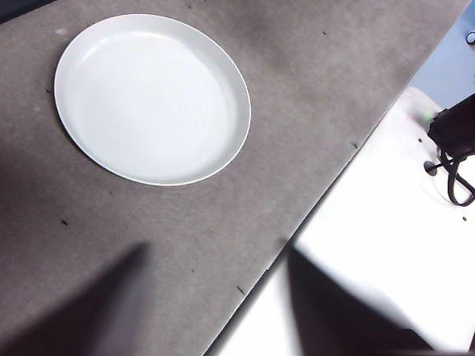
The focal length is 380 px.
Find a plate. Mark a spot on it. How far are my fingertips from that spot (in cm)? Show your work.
Where the fingertips would meet: at (219, 249), depth ≈ 12.3 cm
Plate: at (152, 97), depth ≈ 37.1 cm
Ahead = object depth - fingertip depth = 37.1 - 12.3 = 24.8 cm
Right of the fingertips ≈ -6.4 cm
Down from the fingertips ≈ -9.1 cm
Straight-line distance = √(ahead² + right² + down²) = √(24.8² + (-6.4)² + (-9.1)²) = 27.2 cm
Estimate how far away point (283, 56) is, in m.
0.46
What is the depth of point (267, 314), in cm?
33.1
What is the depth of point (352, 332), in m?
0.07
